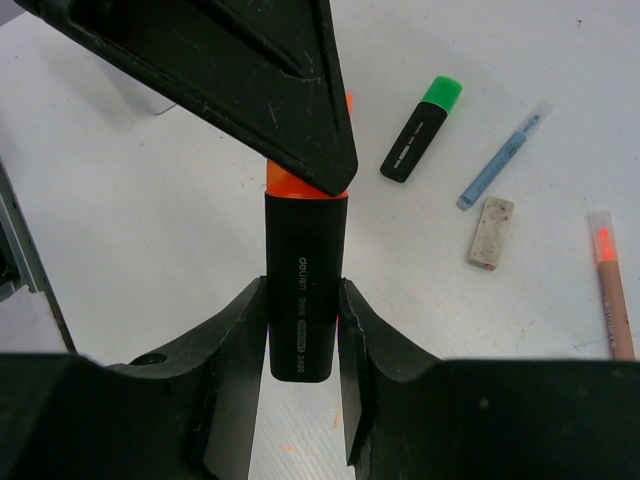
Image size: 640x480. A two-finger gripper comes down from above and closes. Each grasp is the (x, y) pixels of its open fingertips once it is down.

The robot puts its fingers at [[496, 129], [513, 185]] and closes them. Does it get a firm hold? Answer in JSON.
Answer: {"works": false, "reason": "slips"}

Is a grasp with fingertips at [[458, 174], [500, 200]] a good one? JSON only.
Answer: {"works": false, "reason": "blocked"}

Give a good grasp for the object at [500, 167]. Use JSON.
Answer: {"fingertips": [[488, 143], [526, 163]]}

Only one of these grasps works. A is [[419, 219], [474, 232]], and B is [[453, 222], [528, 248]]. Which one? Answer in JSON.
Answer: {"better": "B", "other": "finger_hits_object"}

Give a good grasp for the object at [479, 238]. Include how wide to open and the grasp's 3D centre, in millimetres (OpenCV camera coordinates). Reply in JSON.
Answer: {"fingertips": [[461, 226], [519, 243]], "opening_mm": 42, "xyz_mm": [127, -8, 292]}

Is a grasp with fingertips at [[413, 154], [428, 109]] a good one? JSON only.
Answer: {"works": false, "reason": "too_narrow"}

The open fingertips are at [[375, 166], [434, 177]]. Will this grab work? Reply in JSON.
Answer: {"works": false, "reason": "off_balance"}

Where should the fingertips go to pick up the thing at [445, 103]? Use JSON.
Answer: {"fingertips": [[396, 121], [447, 141]]}

